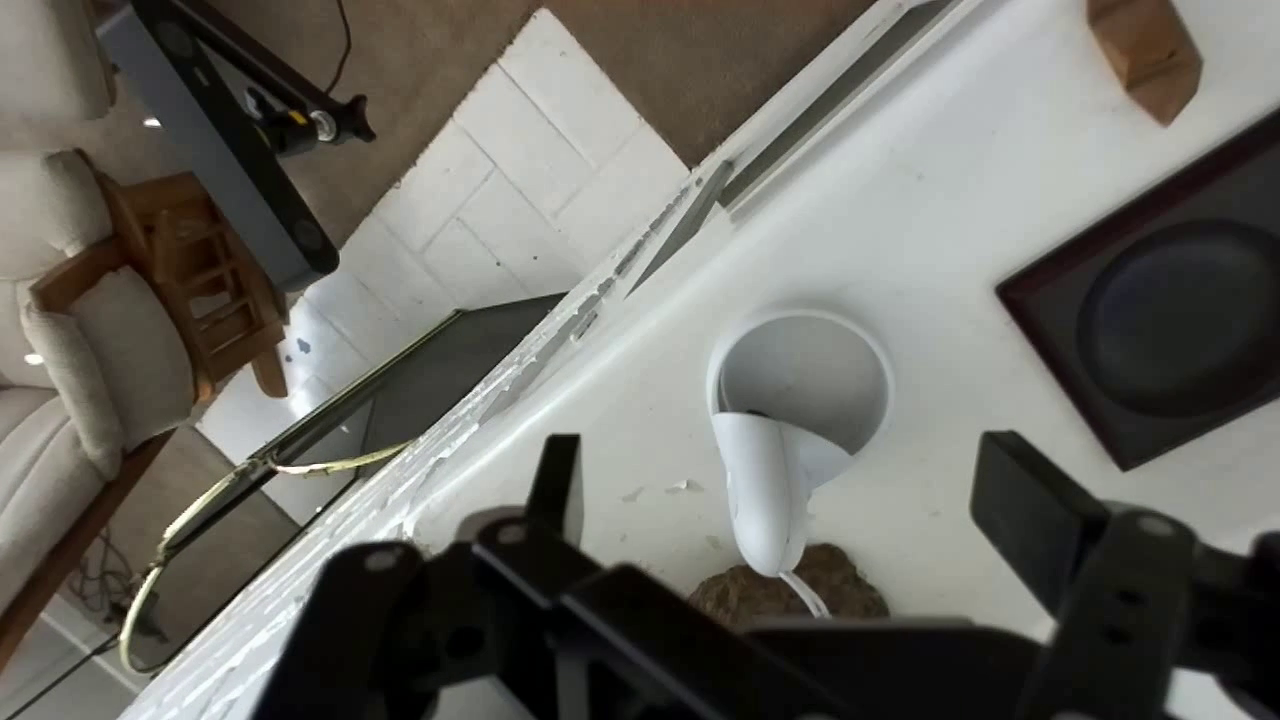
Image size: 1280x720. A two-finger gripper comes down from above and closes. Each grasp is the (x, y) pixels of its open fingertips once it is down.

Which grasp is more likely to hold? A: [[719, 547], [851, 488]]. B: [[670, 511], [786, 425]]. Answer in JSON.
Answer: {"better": "A", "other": "slips"}

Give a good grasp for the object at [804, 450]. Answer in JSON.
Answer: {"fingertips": [[714, 473], [828, 542]]}

